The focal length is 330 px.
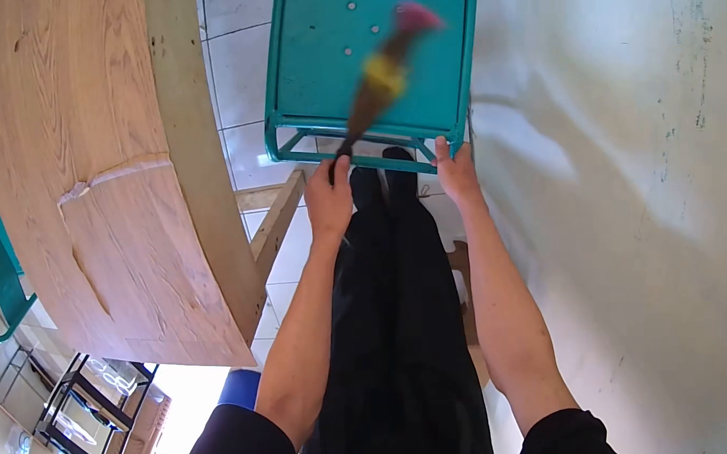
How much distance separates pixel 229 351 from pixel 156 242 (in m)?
0.186

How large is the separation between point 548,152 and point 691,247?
0.343 meters

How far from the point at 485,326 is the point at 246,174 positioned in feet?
2.907

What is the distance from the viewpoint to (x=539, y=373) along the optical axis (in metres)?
0.258

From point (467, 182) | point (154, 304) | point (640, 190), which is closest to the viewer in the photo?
point (640, 190)

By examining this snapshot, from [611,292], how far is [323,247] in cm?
42.5

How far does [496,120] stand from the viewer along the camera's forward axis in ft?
2.439

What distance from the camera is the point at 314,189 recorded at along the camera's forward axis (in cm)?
48.3

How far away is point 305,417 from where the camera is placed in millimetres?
326

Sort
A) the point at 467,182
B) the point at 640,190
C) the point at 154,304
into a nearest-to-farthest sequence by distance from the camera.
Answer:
the point at 640,190
the point at 154,304
the point at 467,182

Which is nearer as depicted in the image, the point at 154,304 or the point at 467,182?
the point at 154,304

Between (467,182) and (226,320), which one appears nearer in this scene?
(226,320)

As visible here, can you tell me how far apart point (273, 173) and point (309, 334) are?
2.333 feet

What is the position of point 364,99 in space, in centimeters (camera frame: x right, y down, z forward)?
(-0.1, -19.4, 47.1)

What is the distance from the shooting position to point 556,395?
0.234 metres

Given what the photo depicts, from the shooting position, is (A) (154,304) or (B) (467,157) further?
(B) (467,157)

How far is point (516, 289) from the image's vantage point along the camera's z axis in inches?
13.54

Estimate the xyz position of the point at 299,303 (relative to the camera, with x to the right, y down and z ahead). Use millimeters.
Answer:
(-82, 97, 403)

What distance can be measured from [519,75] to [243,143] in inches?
31.44

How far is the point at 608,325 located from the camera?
0.373 m

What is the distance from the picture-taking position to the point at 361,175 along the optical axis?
100.4cm

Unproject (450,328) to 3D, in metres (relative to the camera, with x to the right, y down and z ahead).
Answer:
(0.163, 0.191, 0.582)

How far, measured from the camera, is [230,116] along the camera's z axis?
913mm
